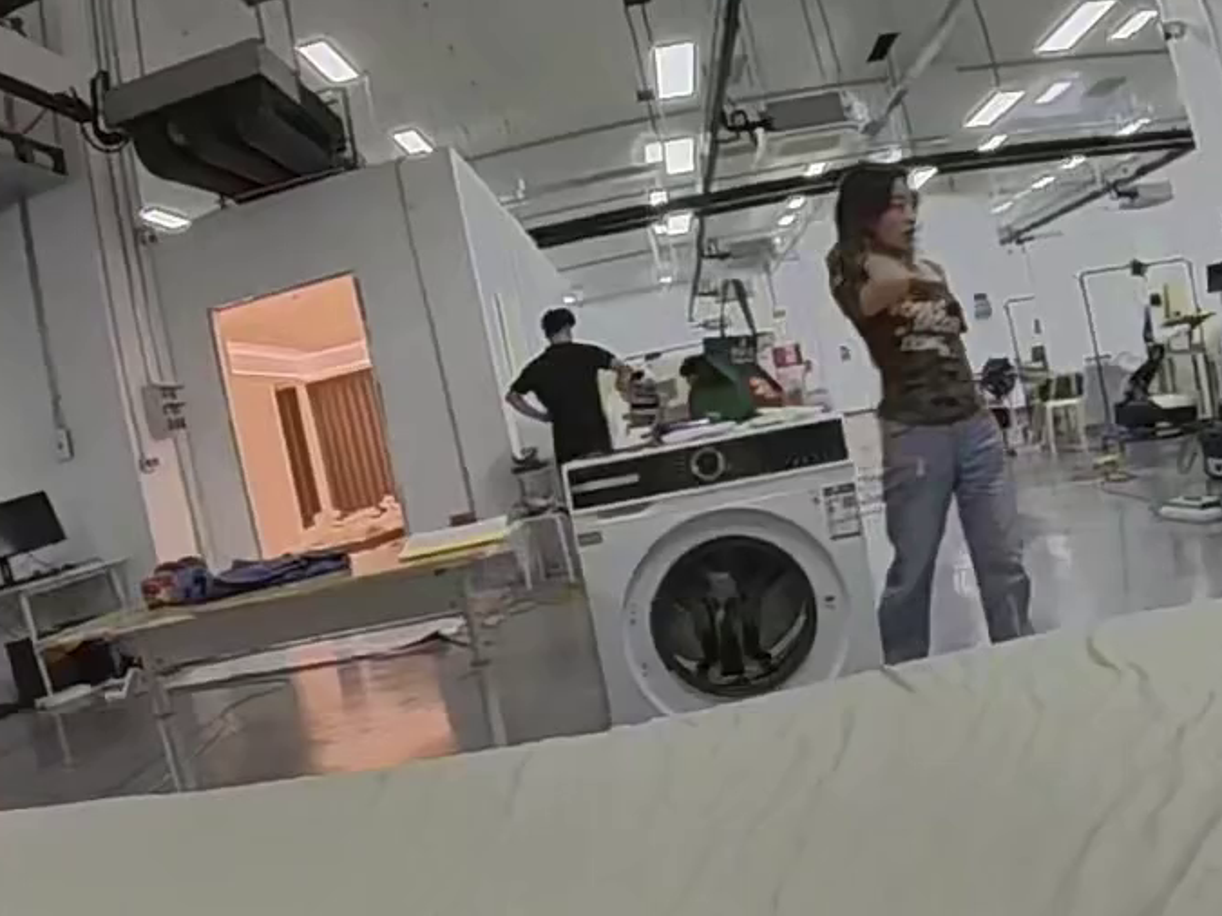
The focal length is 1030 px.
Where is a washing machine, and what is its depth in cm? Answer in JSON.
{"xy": [725, 543], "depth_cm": 212.7}
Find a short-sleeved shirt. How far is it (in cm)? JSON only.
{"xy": [567, 370], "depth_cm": 616.5}
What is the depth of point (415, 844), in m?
0.93
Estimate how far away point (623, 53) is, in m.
8.77
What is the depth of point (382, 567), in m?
2.01
